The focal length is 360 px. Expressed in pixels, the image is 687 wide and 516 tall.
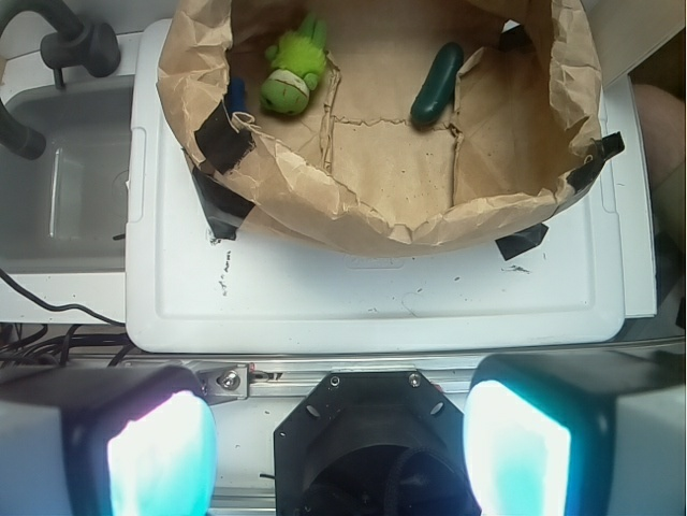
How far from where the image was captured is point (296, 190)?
0.556 feet

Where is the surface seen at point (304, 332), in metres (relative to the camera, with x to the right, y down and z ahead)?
(-0.018, 0.056, 0.283)

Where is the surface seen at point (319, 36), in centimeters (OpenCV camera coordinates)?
(-0.5, -17.4, 26.5)

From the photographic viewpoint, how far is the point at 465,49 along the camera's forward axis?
11.48 inches

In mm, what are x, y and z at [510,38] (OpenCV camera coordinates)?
(153, -186, 278)

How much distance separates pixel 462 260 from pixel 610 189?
15.1 cm

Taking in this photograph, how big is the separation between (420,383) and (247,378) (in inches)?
5.19

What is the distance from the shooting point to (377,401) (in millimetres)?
256

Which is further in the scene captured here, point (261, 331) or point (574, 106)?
point (261, 331)

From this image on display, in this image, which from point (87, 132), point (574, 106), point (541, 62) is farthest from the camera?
point (87, 132)

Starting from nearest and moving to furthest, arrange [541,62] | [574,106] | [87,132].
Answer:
1. [574,106]
2. [541,62]
3. [87,132]

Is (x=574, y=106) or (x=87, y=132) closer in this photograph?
(x=574, y=106)

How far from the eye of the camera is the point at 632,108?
0.30 meters

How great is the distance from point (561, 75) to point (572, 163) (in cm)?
5.5

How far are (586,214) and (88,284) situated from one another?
0.43 m

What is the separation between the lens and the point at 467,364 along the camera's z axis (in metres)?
0.28

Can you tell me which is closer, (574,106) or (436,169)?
(574,106)

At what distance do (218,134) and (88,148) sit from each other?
0.825ft

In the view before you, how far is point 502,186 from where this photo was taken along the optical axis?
28.7 centimetres

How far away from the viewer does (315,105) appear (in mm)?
294

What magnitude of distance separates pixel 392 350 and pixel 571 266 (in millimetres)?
168

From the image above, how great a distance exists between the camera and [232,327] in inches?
11.19

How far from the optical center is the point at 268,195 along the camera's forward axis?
18.0 cm
